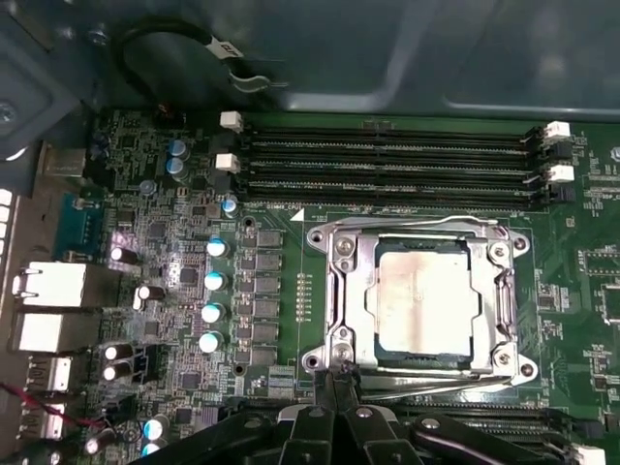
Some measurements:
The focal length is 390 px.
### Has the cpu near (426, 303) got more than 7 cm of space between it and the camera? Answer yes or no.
Yes

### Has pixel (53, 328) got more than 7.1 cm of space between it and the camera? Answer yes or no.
Yes

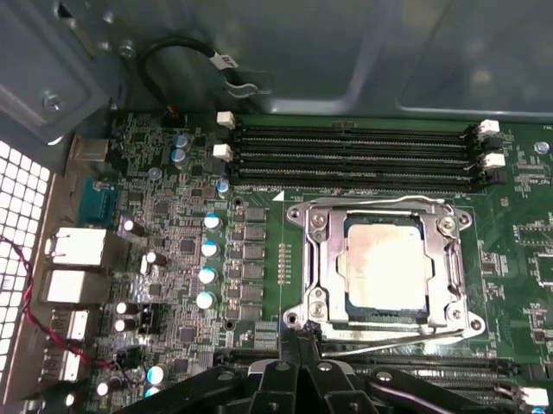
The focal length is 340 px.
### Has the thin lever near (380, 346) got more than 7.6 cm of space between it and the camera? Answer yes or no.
Yes

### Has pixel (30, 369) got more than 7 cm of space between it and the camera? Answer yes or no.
Yes

